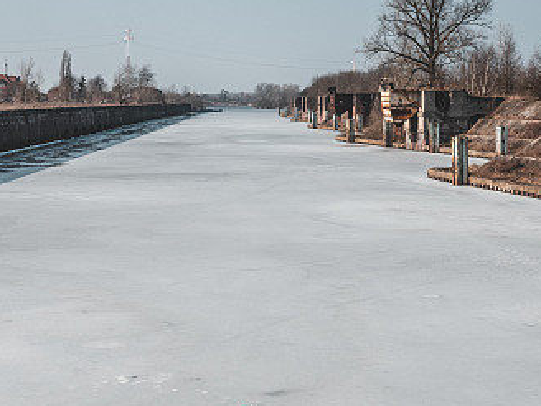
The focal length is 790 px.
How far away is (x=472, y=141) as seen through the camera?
104 ft

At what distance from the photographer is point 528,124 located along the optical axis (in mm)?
28617

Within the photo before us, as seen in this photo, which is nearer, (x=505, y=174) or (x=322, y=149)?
(x=505, y=174)

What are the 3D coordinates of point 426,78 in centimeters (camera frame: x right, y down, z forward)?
(1108, -888, 5555)

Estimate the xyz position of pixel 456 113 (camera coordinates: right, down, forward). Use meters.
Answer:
(8.12, -3.97, 34.41)

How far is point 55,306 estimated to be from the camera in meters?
7.57

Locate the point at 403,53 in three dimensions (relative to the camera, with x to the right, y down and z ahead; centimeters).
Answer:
(965, -1086, 5656)

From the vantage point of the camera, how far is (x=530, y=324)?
23.3ft

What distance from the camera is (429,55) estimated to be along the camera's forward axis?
56044 millimetres

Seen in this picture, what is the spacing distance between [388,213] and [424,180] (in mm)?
7153

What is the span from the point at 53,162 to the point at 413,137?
17.4 meters

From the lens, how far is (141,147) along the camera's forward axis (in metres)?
34.7

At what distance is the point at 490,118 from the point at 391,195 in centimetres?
1651

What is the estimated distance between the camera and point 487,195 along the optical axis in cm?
1802

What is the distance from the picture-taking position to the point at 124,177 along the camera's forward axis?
2068 cm

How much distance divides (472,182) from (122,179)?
8.91m

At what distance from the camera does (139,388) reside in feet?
17.6

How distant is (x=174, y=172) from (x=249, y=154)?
29.1 ft

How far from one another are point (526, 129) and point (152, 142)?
60.5 ft

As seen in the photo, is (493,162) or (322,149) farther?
(322,149)
